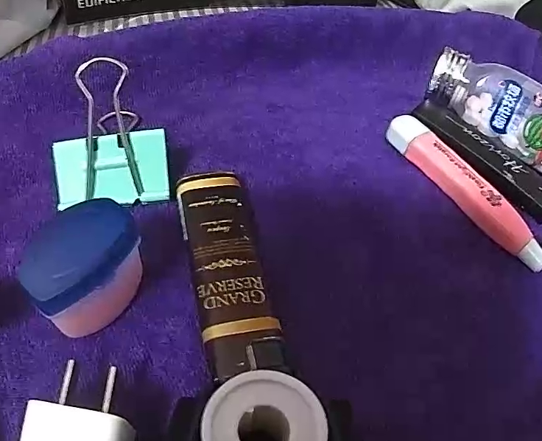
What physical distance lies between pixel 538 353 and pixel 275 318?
102 millimetres

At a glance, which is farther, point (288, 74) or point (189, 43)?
point (288, 74)

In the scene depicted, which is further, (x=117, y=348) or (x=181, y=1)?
(x=181, y=1)

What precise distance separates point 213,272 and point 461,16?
0.213 meters

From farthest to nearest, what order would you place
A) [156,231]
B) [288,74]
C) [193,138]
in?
[288,74], [193,138], [156,231]

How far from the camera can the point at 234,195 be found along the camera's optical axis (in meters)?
0.157

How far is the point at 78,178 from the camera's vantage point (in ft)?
0.498

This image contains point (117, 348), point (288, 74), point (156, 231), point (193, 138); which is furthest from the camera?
point (288, 74)

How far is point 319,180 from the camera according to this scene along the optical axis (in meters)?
0.178

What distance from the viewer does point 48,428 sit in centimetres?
8.9

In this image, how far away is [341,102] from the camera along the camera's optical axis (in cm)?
21.1

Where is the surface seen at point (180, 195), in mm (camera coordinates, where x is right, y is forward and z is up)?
(-31, 155, 9)

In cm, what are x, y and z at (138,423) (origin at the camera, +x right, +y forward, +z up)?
(-3.8, 11.5, -5.7)

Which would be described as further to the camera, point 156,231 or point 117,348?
point 156,231

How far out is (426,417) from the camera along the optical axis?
12.6 centimetres

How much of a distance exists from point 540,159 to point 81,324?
212 mm

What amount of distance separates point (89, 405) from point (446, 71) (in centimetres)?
20.9

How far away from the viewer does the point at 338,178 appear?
0.591ft

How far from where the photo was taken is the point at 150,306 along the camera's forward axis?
0.452 feet

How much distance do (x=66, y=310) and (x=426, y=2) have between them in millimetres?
315

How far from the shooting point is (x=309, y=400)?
99 mm

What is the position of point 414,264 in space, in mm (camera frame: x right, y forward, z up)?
(53, 160, -15)

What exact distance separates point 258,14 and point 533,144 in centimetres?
14.4
